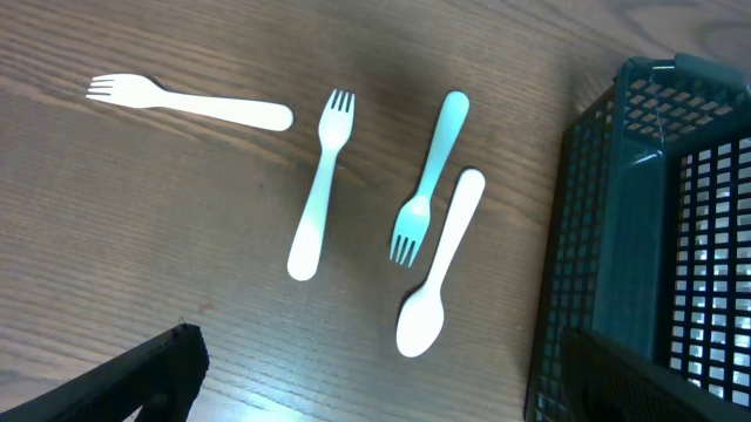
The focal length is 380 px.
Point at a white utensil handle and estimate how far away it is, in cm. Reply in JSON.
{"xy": [471, 186], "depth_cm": 32.0}
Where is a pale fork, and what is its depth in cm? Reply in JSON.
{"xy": [337, 118], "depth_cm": 31.4}
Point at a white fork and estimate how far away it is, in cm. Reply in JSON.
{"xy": [126, 89], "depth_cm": 29.8}
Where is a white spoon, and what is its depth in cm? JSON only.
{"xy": [420, 315], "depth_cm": 29.3}
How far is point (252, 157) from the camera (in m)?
0.30
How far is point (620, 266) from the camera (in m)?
0.33
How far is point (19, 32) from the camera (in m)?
0.30
